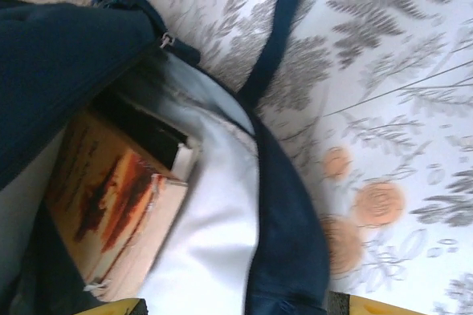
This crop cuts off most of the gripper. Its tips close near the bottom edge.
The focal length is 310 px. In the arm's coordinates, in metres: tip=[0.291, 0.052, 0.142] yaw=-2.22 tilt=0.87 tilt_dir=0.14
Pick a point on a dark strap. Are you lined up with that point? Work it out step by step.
Dark strap: at (254, 87)
Spot straight below the gripper: (372, 268)
Offset right in the image: about -0.080 m
Offset up in the image: about 0.142 m
Image right, in the arm's axes = (cos(yaw), sin(yaw)) = (cos(-2.22), sin(-2.22)) = (-0.605, -0.797)
Image up, in the arm's axes = (-sin(yaw), cos(yaw)) = (0.797, -0.605)
Move = offset right * image right + offset up * image up = -0.080 * (-0.605, -0.797) + 0.142 * (0.797, -0.605) = (0.162, -0.022) m
Goal = tip + move = (0.291, 0.052) + (0.162, -0.022) = (0.453, 0.030) m
Length of the move = sqrt(0.162^2 + (-0.022)^2) = 0.163 m
Lined up (within 0.02 m)? 0.163 >= 0.02, so no
